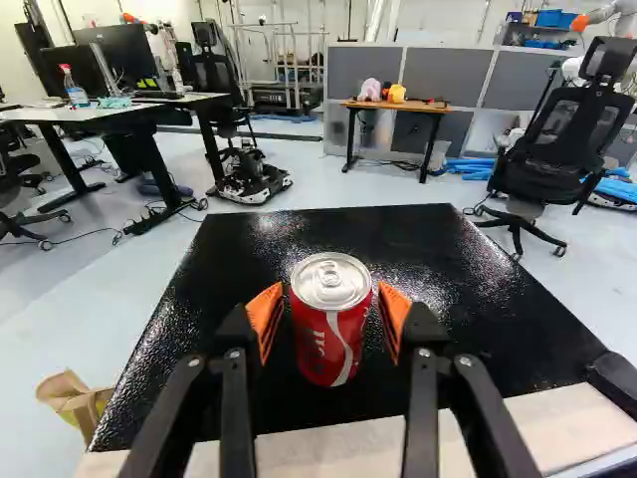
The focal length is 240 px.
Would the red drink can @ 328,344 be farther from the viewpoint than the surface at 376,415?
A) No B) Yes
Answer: A) No
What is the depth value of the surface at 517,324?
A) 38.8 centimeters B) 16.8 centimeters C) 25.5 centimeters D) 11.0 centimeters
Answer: C) 25.5 centimeters
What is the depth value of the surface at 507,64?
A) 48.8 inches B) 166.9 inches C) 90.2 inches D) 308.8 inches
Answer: C) 90.2 inches
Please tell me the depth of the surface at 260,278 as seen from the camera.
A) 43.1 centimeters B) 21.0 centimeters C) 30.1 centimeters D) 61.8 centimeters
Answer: C) 30.1 centimeters
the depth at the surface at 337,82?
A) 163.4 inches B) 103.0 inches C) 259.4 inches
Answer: B) 103.0 inches
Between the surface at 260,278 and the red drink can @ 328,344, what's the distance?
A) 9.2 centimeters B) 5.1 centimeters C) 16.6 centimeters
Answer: C) 16.6 centimeters
